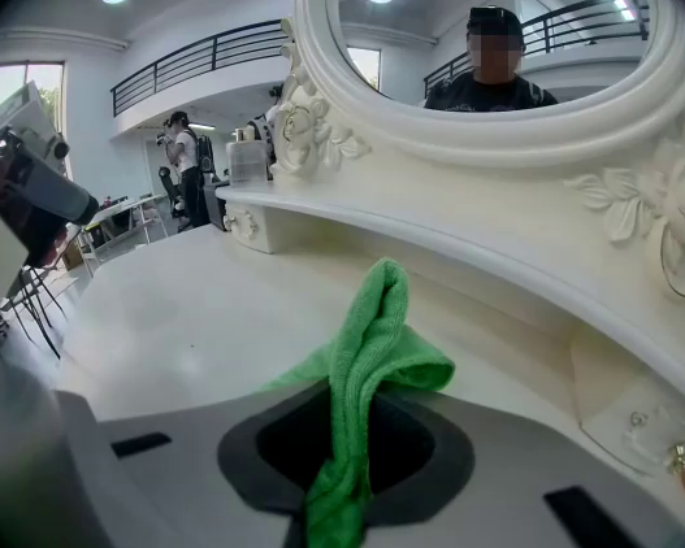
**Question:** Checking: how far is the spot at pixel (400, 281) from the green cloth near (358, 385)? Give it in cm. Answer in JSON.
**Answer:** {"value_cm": 5.6}

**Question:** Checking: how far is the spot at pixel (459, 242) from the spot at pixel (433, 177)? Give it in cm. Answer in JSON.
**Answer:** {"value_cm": 12.6}

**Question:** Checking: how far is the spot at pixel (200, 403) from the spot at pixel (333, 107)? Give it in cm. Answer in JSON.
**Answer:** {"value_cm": 35.7}

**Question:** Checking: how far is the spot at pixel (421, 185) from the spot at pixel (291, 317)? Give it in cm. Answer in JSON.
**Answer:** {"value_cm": 19.6}

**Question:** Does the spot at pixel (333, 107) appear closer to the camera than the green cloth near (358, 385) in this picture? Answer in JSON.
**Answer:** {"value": false}

